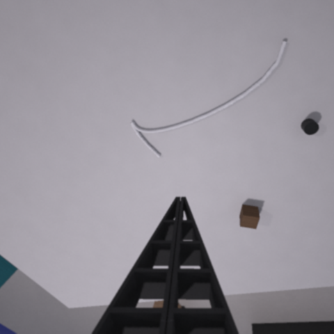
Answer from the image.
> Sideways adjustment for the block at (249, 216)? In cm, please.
right 13.4 centimetres
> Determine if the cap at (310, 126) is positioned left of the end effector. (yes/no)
no
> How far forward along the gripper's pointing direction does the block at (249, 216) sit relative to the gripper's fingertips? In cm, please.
22.2 centimetres
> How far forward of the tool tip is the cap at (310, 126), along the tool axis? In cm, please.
21.3 centimetres
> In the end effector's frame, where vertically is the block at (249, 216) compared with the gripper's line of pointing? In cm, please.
down 20.5 centimetres
